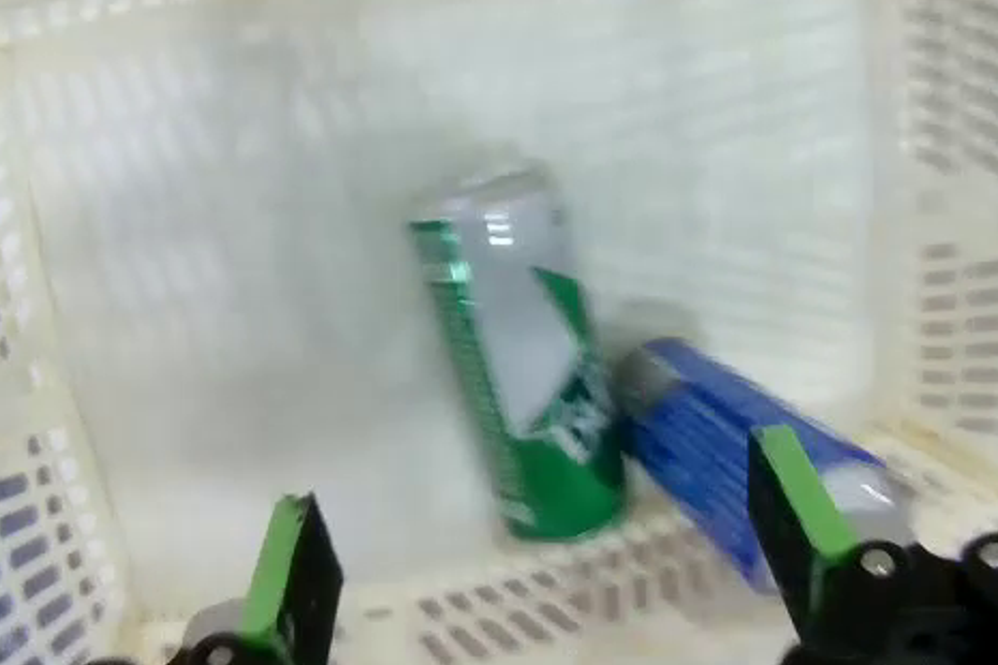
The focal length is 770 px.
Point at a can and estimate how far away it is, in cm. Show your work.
Position in the image: (492, 241)
Edges: (457, 376), (596, 338)
Apparent span = sqrt((596 - 457)**2 + (376 - 338)**2) = 144 px
True span ~ 4.9 cm
Depth = focal length * true span / apparent span = 770 * 4.9 / 144 = 26.2 cm
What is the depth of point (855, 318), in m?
0.337
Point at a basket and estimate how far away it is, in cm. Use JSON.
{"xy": [835, 39], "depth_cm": 30.5}
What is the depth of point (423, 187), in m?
0.279
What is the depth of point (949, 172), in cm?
28.6
